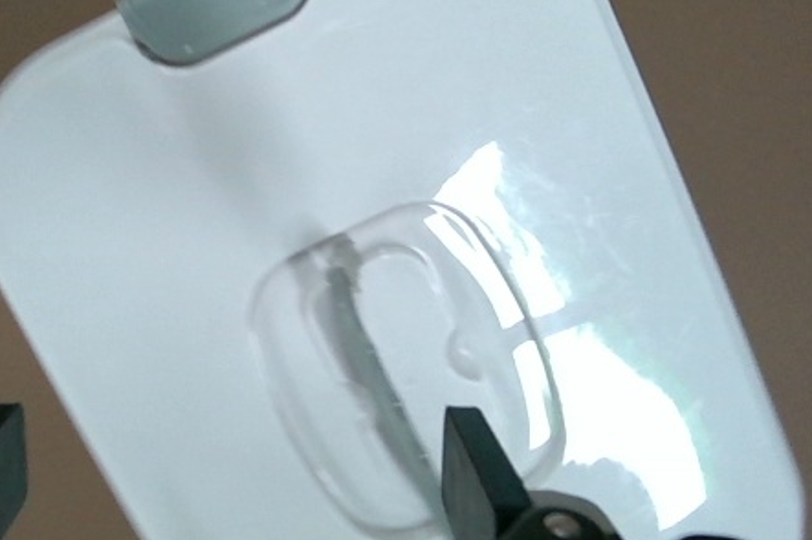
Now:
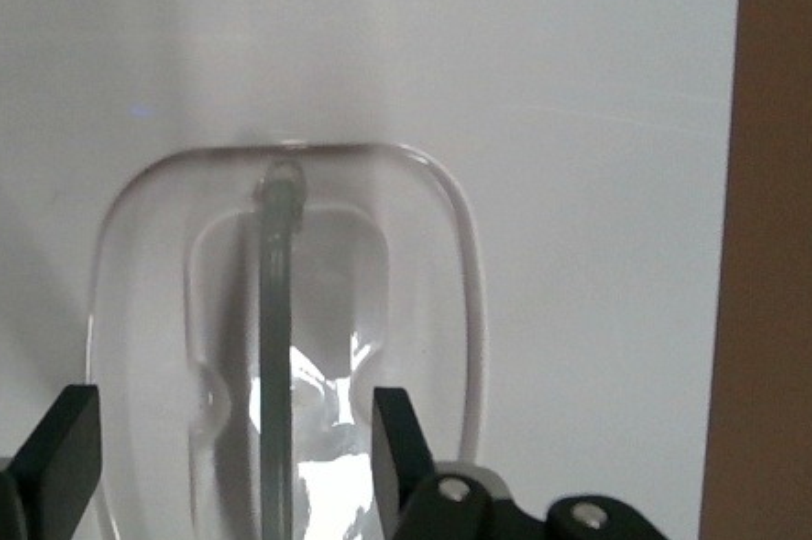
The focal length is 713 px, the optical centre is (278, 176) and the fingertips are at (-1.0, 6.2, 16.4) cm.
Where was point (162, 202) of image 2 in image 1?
[277, 296]
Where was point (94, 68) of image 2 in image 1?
[204, 239]
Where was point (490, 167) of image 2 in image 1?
[472, 185]
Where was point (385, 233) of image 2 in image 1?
[423, 254]
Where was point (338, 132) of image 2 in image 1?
[363, 210]
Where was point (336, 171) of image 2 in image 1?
[373, 232]
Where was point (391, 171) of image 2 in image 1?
[408, 215]
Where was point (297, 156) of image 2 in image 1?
[346, 235]
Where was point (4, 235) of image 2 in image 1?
[198, 354]
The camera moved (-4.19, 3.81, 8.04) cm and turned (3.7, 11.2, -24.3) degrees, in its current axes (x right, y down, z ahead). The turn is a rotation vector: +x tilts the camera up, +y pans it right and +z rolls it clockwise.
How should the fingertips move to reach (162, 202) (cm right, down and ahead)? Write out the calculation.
In image 1: (277, 296)
Lens distortion: small
With the camera's turn undone = (277, 296) rotated by (-3.7, -11.2, 24.3) degrees = (77, 305)
Disparity in y = 305 - 202 = 103 px
Pixels from centre = 305 - 176 = 129 px
Depth = (focal length · move down - pixels from centre · move ahead) / disparity = (713 · 3.81 - 129 · 8.04) / 103 = (2716.53 - 1037.16) / 103 = 1679.37 / 103 = 16.3 cm
Right of the camera = (x - centre x) · depth / focal length = (162 - 278) · 16.3 / 713 = -2.7 cm
Down from the camera = (y - centre y) · depth / focal length = (202 - 176) · 16.3 / 713 = 0.6 cm
From the fingertips = (right, down, depth) - fingertips = (-2.7, 0.6, 16.3) - (-1.0, 6.2, 16.4) = (-1.7, -5.6, -0.1) cm
Between the fingers? no
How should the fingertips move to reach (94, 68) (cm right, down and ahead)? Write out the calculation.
In image 1: (204, 239)
Lens distortion: small
With the camera's turn undone = (204, 239) rotated by (-3.7, -11.2, 24.3) degrees = (31, 220)
Disparity in y = 220 - 68 = 152 px
Pixels from centre = 220 - 176 = 44 px
Depth = (focal length · move down - pixels from centre · move ahead) / disparity = (713 · 3.81 - 44 · 8.04) / 152 = (2716.53 - 353.76) / 152 = 2362.77 / 152 = 15.5 cm
Right of the camera = (x - centre x) · depth / focal length = (94 - 278) · 15.5 / 713 = -4.0 cm
Down from the camera = (y - centre y) · depth / focal length = (68 - 176) · 15.5 / 713 = -2.3 cm
From the fingertips = (right, down, depth) - fingertips = (-4.0, -2.3, 15.5) - (-1.0, 6.2, 16.4) = (-3.0, -8.5, -0.9) cm
Between the fingers? no
